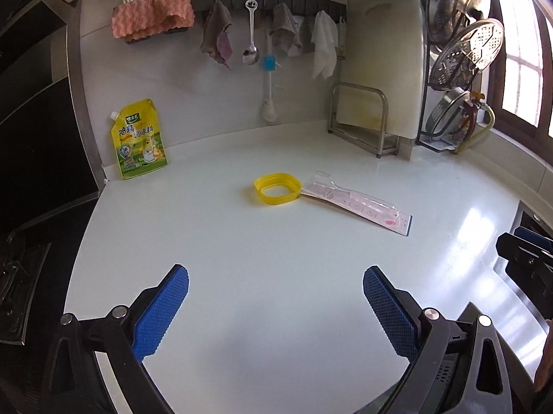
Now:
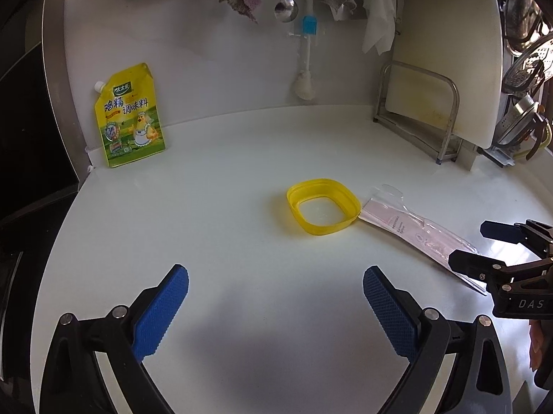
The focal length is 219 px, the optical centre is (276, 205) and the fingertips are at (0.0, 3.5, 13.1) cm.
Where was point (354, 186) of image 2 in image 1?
[299, 176]
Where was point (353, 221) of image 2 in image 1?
[297, 195]
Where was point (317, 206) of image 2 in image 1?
[274, 190]
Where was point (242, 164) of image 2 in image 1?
[225, 170]
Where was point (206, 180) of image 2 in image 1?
[201, 182]
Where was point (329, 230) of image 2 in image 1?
[281, 201]
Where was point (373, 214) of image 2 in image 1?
[311, 190]
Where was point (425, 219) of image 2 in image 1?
[351, 191]
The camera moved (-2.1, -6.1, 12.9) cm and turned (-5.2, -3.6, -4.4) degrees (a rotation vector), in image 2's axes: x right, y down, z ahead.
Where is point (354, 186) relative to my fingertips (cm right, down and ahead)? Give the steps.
In image 1: (299, 176)
Lens distortion: too large to triangulate
Depth by eye ≈ 27.4 cm
Right of the camera ≈ 10.2 cm
Down from the camera ≈ -2.5 cm
From the fingertips = (right, down, depth) − fingertips = (10.2, -2.5, 27.4) − (0.0, 3.5, 13.1) = (10.2, -6.0, 14.3) cm
Between the fingers? no
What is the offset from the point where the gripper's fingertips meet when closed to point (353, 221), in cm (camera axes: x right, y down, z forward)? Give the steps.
In image 1: (297, 195)
Lens distortion: small
Corrected for the turn = (297, 195) rotated by (5.2, 3.6, 4.4) degrees = (313, 177)
Parallax in y = 177 − 221 = -44 px
Pixels from centre = 177 − 205 = -28 px
Depth = (focal length × move down − pixels from centre × move ahead) / parallax = (219 × (-6.1) − (-28) × 12.9) / (-44) = (-1335.9 − (-361.2)) / (-44) = -974.7 / (-44) = 22.2 cm
Right of the camera ≈ 8.1 cm
Down from the camera ≈ 1.7 cm
From the fingertips = (right, down, depth) − fingertips = (8.1, 1.7, 22.2) − (0.0, 3.5, 13.1) = (8.1, -1.8, 9.1) cm
Between the fingers? no
